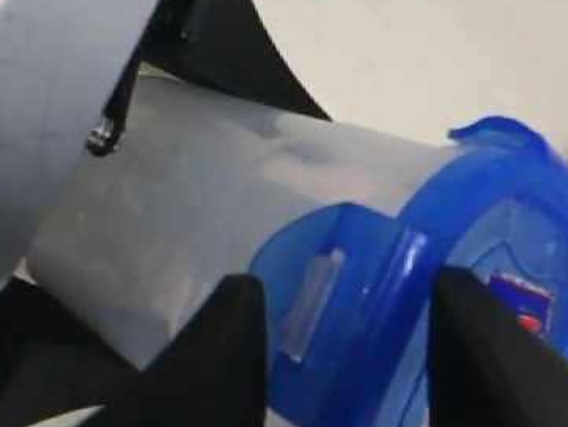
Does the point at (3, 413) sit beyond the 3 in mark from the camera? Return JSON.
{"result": true}
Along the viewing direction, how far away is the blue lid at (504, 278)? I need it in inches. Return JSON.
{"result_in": 5.2}
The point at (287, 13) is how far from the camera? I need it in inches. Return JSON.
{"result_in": 11.4}
